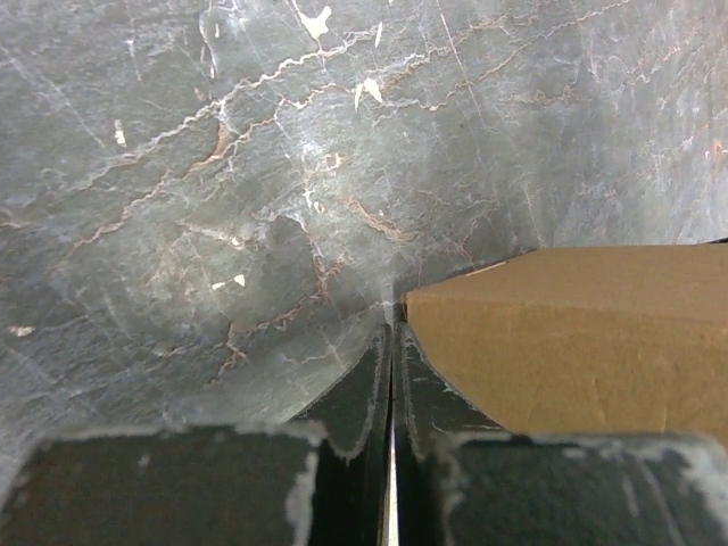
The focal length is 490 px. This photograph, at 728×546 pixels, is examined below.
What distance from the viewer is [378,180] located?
15.8 cm

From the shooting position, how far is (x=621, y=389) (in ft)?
0.355

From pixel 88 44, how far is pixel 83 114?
15 millimetres

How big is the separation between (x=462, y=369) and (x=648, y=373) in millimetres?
53

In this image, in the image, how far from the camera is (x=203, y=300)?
0.126 meters

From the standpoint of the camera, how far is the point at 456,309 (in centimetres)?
14.4

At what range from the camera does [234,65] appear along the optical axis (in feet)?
0.417

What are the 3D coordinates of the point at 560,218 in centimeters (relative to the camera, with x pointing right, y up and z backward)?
(9.2, 2.5, -22.5)

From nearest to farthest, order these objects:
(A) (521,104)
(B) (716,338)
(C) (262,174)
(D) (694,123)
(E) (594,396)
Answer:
1. (B) (716,338)
2. (E) (594,396)
3. (C) (262,174)
4. (A) (521,104)
5. (D) (694,123)

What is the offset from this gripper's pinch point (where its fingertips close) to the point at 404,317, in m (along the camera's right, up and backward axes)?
(0.005, 0.004, -0.019)

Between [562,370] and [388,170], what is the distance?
8.2 cm

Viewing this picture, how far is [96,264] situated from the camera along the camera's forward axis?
4.40 inches

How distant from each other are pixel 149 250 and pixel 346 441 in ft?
0.243

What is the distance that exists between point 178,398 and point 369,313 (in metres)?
0.062

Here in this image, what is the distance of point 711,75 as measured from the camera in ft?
1.100

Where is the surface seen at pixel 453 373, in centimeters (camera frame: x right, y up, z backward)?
(2.7, -3.0, -14.7)

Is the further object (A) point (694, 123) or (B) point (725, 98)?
(B) point (725, 98)

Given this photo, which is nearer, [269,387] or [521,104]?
[269,387]

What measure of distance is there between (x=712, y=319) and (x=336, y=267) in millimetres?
97

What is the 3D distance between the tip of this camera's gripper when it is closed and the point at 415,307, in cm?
1.3

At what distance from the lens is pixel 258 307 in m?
0.136

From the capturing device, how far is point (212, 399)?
0.425 ft

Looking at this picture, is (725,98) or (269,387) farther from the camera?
(725,98)

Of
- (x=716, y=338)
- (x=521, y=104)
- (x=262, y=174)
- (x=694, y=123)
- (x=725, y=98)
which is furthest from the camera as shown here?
(x=725, y=98)

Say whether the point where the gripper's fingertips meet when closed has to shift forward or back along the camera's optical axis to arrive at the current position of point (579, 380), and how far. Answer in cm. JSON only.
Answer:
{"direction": "back", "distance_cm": 3.3}

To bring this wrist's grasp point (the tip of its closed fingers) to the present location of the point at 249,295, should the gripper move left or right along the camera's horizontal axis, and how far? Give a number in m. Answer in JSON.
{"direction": "left", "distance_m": 0.039}

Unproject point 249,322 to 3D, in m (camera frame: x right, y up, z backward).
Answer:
(-0.030, -0.013, -0.135)
